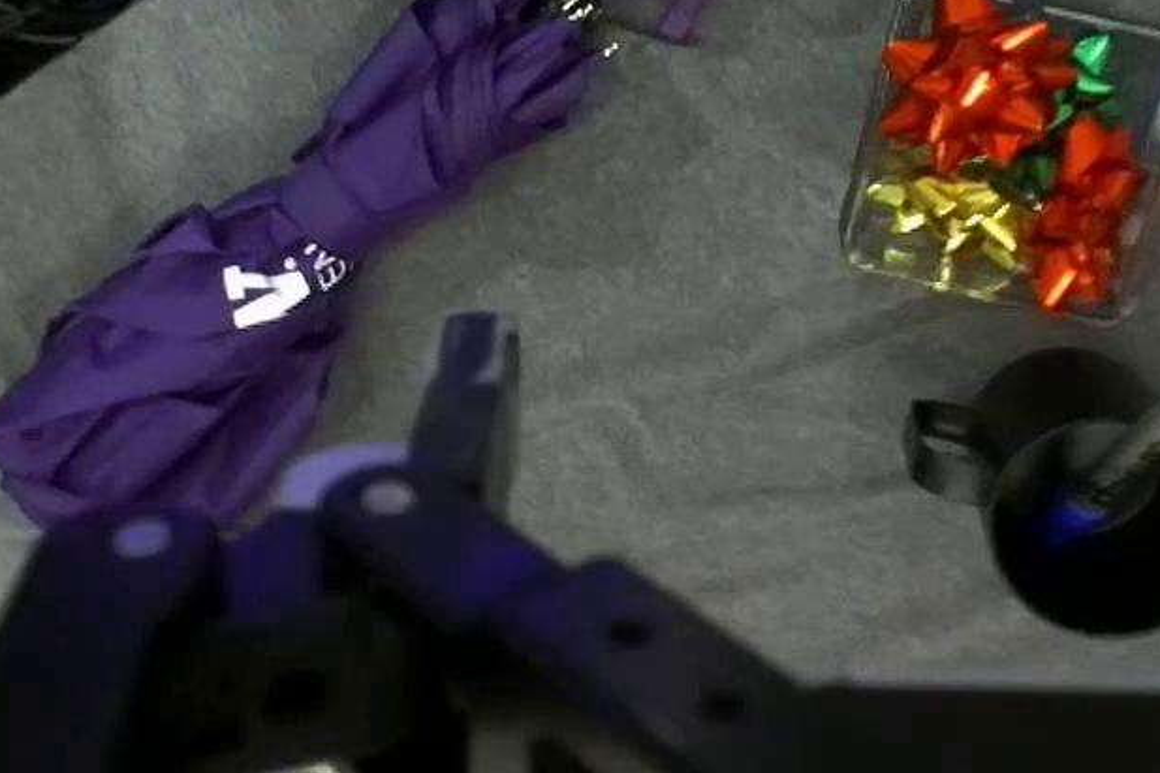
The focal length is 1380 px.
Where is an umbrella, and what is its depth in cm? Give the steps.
Location: (160, 407)
Opposite edges: (32, 518), (581, 35)
Size in pixels = sqrt((581 - 32)**2 + (518 - 35)**2) = 731 px
Real size ~ 30.9 cm
Depth = focal length * real size / size in pixels = 1380 * 30.9 / 731 = 58.3 cm
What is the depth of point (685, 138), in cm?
56.5
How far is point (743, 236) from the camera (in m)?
0.572
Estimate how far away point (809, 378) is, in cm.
58.4
